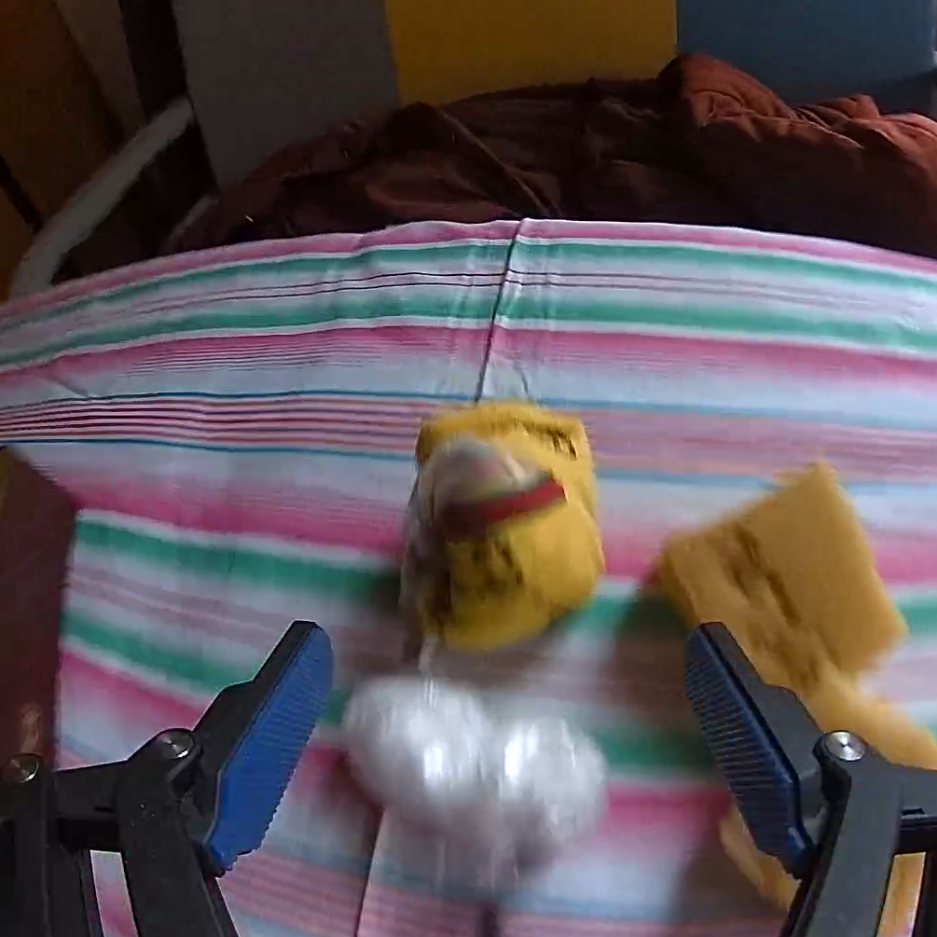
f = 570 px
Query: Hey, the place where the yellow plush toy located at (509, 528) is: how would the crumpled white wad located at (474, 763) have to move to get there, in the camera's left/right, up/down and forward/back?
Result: right 0.9 cm; up 5.7 cm; forward 1.8 cm
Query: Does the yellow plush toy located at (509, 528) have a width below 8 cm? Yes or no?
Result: yes
